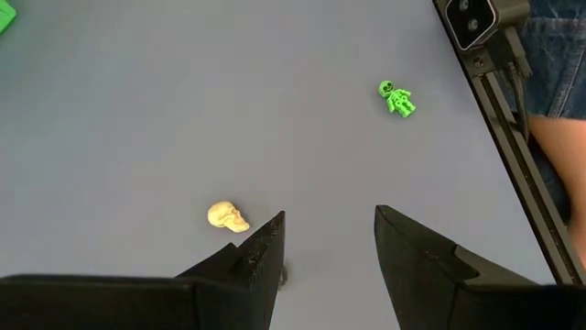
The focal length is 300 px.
The breadth of the cream skull near (x=224, y=216) is about 1.8 centimeters.
Lengthwise, the cream skull near (x=224, y=216) comes in at around 2.8 centimeters.
